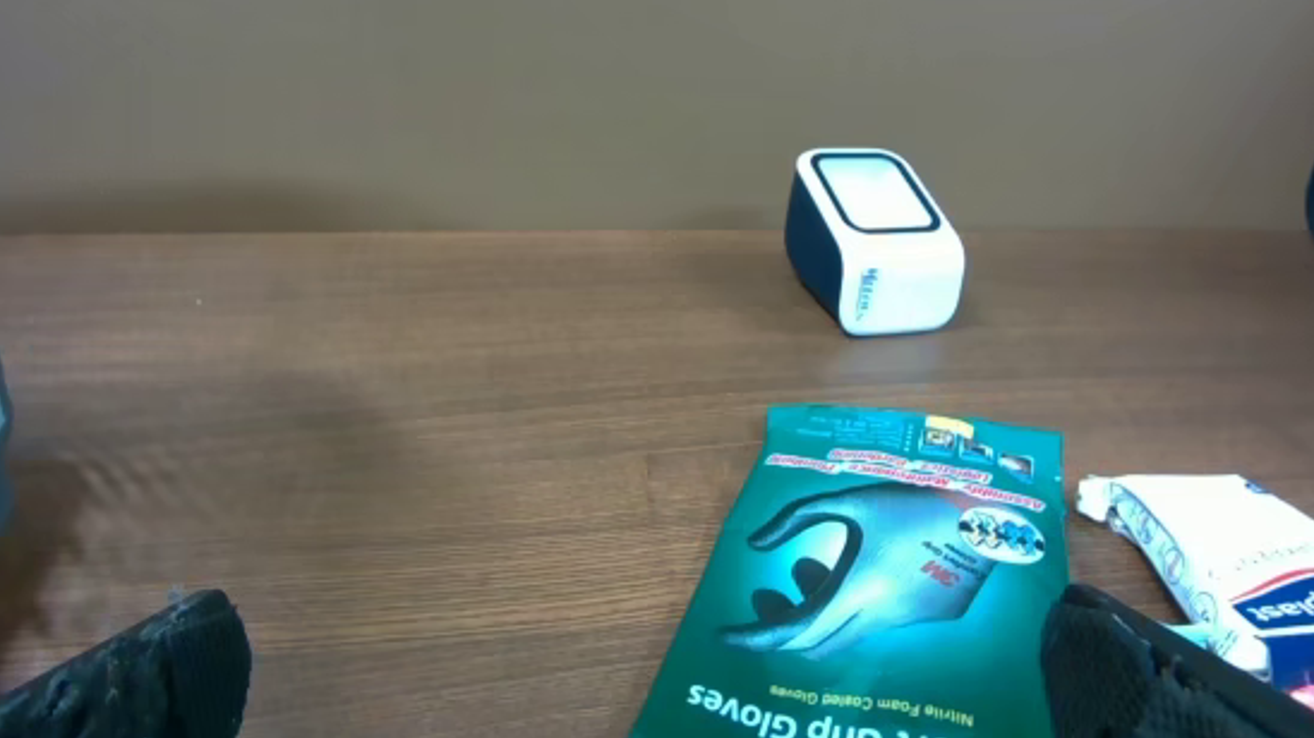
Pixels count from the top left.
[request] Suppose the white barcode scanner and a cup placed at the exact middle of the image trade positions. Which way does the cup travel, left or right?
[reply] Right.
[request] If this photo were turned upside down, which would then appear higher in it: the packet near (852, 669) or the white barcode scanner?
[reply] The packet.
